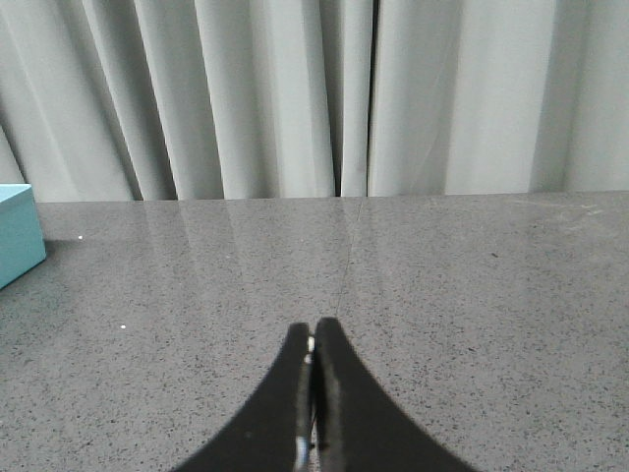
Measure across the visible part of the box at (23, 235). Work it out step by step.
Real size: about 11.4 cm
Edges: (23, 184), (23, 274)
Apparent size = 274 - 184 = 90 px
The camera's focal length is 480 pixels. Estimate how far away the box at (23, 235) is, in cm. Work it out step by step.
Distance from the camera = focal length * real size / apparent size = 480 * 11.4 / 90 = 60.8 cm
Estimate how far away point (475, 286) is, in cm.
50.3
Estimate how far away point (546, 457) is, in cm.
31.8
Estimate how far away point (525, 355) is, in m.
0.405
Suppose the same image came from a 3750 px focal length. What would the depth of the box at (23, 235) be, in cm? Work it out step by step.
Distance from the camera = focal length * real size / apparent size = 3750 * 11.4 / 90 = 475.0 cm
